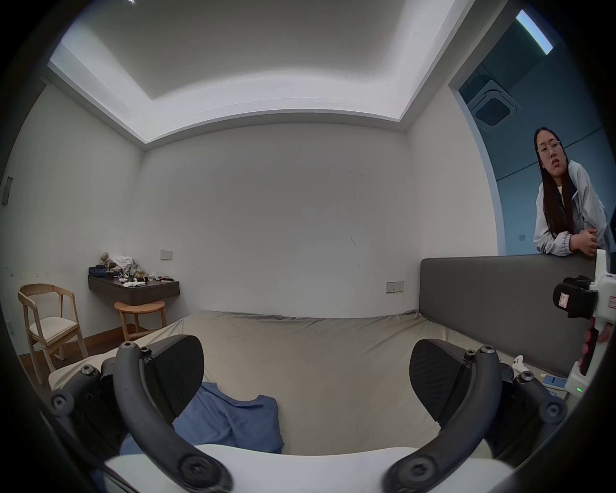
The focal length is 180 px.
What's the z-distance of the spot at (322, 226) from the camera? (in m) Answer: About 1.50 metres
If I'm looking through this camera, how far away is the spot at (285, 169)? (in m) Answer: About 1.54 metres
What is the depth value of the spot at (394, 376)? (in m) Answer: About 0.59 metres
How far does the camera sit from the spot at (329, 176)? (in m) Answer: About 1.53 metres
